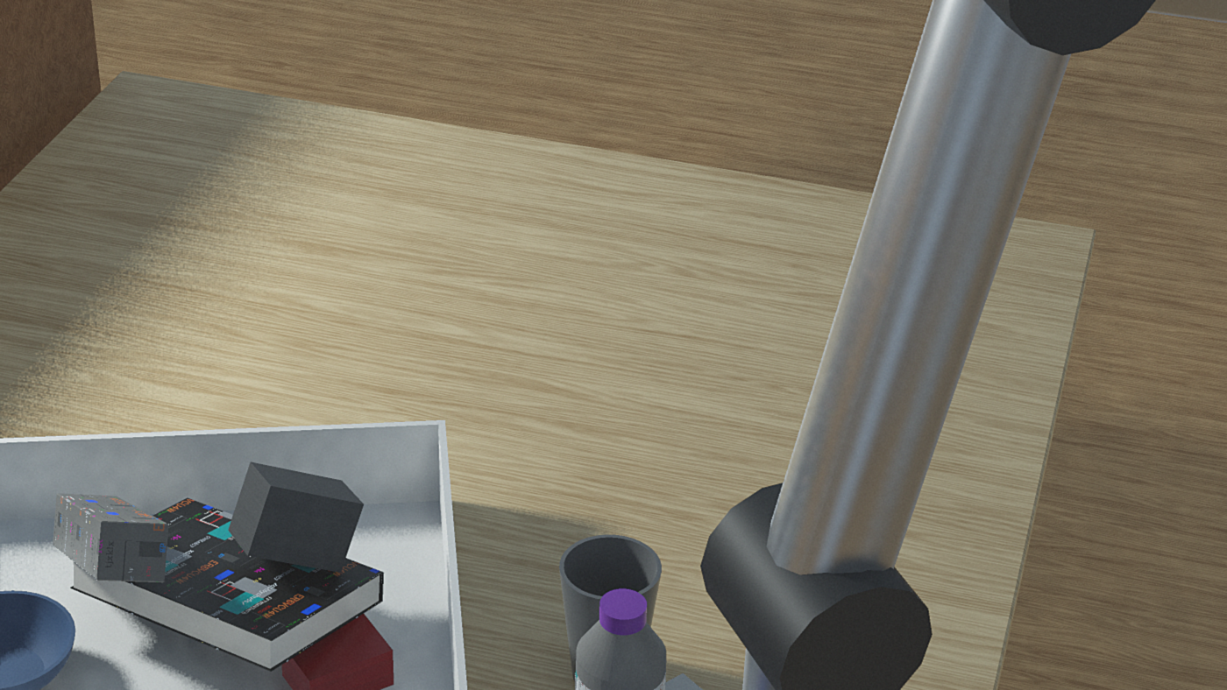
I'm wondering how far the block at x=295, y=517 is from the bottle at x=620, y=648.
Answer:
26 cm.
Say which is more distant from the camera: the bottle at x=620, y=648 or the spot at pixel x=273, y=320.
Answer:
The spot at pixel x=273, y=320.
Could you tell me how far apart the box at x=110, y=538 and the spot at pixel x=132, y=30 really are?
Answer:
243 cm.
